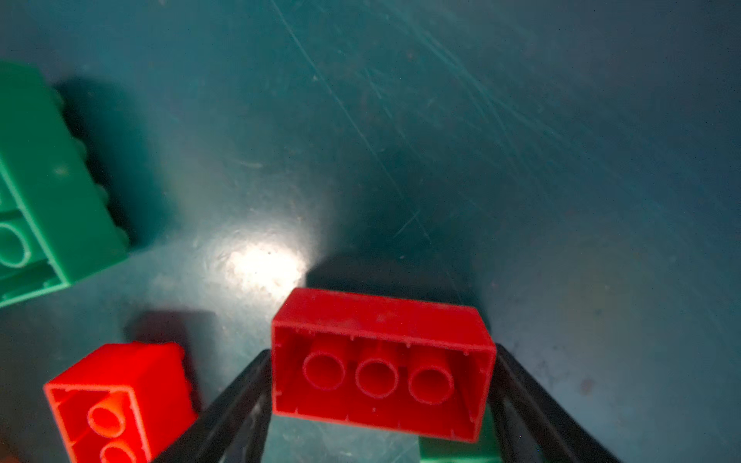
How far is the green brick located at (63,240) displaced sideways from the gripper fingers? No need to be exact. left 9 centimetres
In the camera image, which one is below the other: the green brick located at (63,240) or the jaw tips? the jaw tips
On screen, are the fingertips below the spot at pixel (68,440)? no
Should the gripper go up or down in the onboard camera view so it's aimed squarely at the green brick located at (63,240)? up
